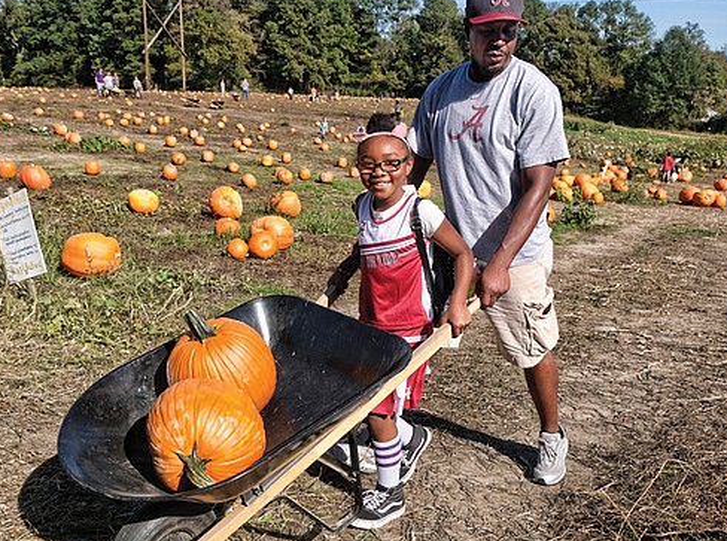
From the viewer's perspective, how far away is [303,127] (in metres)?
26.2

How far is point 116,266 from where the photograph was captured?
259 inches

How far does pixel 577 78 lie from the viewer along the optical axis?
7034 cm

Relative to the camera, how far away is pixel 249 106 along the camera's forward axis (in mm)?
35456

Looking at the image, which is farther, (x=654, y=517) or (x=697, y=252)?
(x=697, y=252)

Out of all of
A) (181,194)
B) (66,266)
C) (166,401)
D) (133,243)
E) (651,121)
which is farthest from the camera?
(651,121)

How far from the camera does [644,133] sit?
1731 inches

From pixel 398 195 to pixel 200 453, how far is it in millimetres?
1364

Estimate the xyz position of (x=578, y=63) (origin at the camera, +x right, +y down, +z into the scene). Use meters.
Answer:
(22.60, -21.70, 70.39)

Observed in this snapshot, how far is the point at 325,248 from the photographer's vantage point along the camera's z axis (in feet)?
27.4

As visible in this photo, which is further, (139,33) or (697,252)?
(139,33)

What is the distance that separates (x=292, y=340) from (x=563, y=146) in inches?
61.6

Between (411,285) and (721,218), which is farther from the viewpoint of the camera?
(721,218)

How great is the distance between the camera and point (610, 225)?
10.9 m

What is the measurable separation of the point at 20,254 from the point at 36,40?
250 ft

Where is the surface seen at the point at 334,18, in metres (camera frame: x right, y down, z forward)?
(-3.21, -28.41, 77.63)

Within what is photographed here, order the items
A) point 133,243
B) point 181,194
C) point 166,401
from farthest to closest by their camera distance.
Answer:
1. point 181,194
2. point 133,243
3. point 166,401

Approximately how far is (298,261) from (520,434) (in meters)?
4.18

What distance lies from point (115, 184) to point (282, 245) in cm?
462

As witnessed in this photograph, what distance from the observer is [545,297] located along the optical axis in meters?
3.29

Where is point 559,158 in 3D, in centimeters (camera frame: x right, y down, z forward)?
(88, -50, 299)

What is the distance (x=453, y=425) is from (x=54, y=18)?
265ft

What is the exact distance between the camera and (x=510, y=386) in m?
4.77
